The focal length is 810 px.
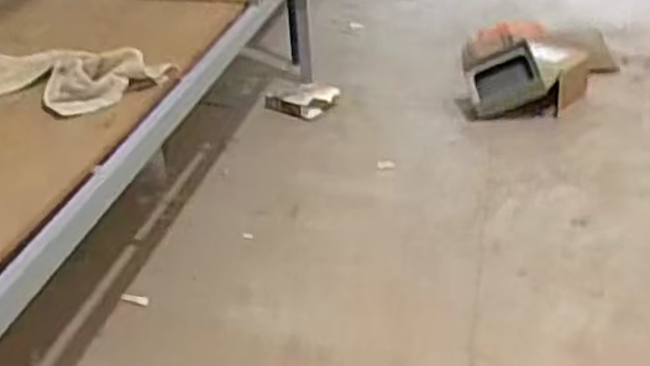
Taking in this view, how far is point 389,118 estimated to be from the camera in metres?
2.23

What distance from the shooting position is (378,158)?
2.03 m

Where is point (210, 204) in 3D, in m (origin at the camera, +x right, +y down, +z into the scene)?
(-0.261, 0.050, 1.864)

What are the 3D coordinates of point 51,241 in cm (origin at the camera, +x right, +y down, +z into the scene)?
(-36.4, 7.8, 108.5)

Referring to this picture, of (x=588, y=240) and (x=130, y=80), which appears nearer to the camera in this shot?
(x=130, y=80)

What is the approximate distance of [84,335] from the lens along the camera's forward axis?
1479 millimetres

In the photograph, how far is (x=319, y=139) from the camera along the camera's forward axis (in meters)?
2.15

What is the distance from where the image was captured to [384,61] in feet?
8.39

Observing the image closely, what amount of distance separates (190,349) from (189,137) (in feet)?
2.71

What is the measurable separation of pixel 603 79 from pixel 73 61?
1.50m

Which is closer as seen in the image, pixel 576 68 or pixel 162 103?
pixel 162 103

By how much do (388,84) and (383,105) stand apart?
0.14m

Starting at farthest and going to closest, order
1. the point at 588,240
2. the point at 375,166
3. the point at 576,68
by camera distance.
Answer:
the point at 576,68, the point at 375,166, the point at 588,240

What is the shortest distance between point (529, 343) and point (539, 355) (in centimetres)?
3.4

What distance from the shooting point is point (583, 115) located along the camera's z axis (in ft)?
7.19

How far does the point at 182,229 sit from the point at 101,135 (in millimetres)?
457

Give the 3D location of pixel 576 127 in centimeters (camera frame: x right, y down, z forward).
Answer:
(66.5, -14.5, 215.5)

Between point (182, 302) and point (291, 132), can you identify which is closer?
point (182, 302)

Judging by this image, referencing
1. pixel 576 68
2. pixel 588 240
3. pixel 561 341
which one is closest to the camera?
pixel 561 341

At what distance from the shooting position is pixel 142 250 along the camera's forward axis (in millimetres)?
1722

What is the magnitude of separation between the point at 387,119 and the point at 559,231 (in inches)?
25.18

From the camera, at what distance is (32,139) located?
1359mm

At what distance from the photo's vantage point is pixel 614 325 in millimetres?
1518
